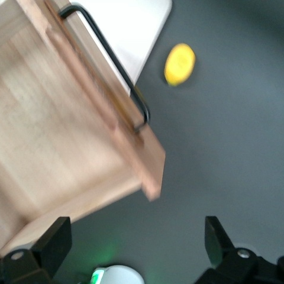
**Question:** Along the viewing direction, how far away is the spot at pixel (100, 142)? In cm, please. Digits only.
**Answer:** 36.8

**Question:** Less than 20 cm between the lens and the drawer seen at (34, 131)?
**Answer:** nope

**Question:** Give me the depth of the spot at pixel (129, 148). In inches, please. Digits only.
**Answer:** 10.1

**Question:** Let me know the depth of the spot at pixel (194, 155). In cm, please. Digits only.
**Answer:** 57.0

